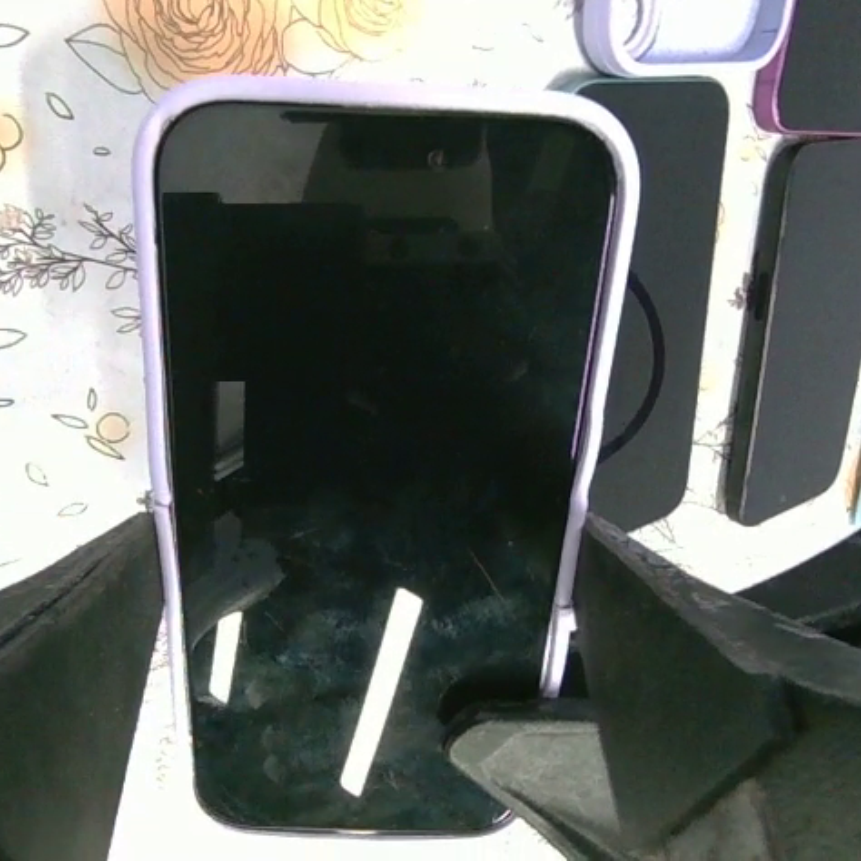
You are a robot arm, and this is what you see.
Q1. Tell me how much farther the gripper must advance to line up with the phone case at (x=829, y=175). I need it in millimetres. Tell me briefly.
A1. Close to 162 mm.

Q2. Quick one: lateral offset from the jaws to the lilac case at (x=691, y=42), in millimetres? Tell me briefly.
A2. Approximately 93 mm to the right.

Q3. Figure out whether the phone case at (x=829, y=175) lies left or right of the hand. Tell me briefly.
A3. Right.

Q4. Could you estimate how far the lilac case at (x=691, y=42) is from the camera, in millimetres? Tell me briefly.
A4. Maybe 227 mm.

